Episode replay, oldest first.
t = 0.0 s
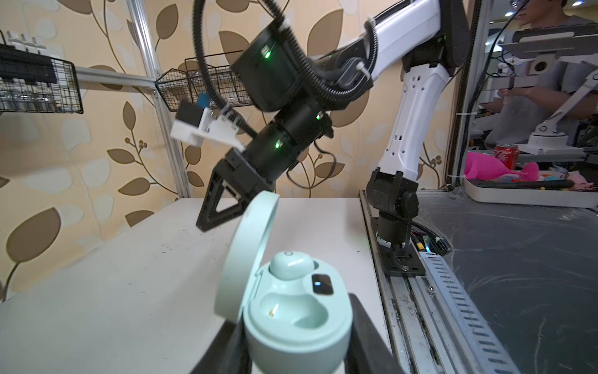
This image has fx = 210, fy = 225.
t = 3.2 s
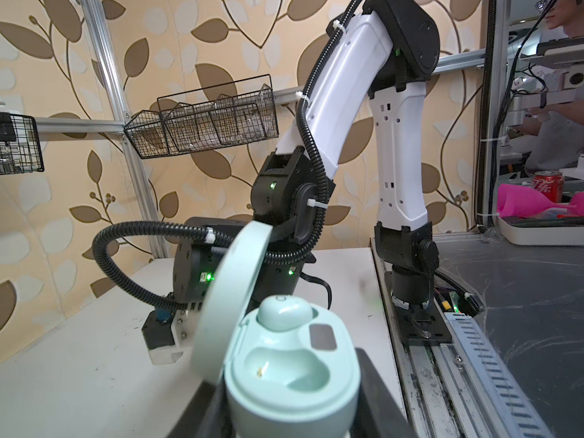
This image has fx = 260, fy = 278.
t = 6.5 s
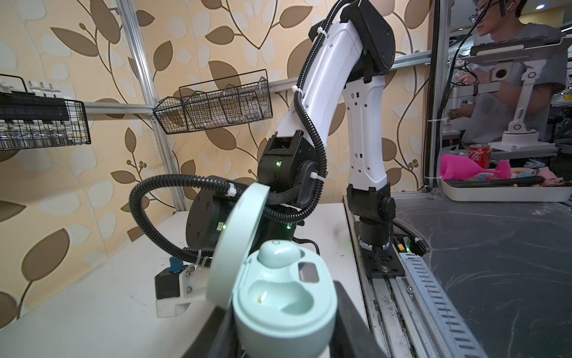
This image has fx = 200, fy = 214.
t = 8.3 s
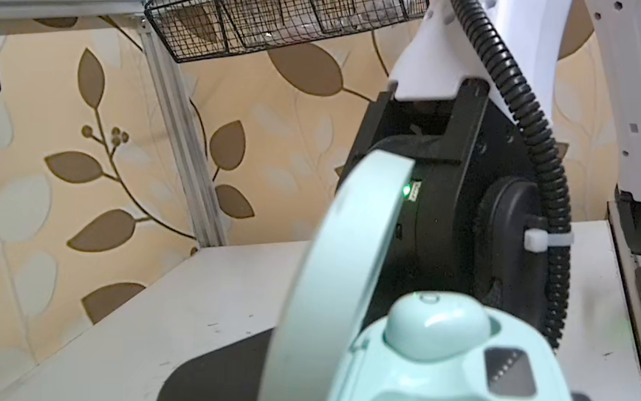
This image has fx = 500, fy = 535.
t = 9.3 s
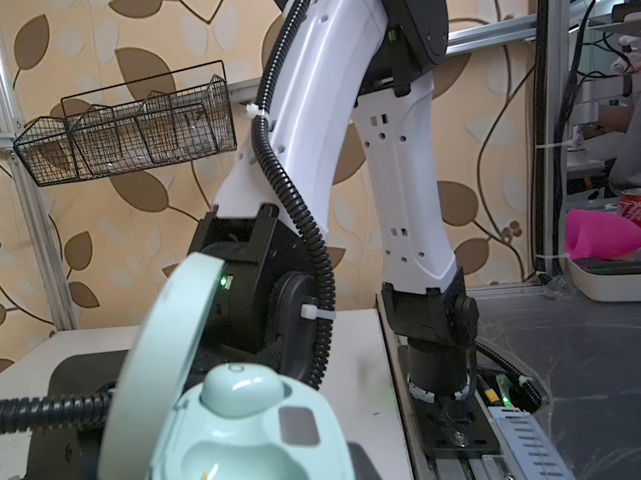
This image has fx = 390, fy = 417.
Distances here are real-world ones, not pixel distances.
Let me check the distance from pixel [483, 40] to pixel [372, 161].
439 mm
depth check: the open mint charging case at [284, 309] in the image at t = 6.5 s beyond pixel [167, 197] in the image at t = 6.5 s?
no
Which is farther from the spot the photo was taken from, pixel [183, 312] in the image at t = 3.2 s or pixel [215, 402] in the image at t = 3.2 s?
pixel [183, 312] in the image at t = 3.2 s
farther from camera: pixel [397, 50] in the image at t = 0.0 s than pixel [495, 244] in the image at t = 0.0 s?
no
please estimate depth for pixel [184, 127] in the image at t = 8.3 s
976 mm
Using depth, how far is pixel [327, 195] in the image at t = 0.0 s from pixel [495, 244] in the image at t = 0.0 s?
478 mm
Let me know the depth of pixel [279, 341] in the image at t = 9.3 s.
191 mm
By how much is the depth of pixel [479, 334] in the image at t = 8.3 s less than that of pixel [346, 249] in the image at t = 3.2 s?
643 mm
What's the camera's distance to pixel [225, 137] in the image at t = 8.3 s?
977 mm
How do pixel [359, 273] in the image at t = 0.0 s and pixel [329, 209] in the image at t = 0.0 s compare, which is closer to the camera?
pixel [359, 273] in the image at t = 0.0 s
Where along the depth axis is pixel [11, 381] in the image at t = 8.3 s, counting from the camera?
756 mm
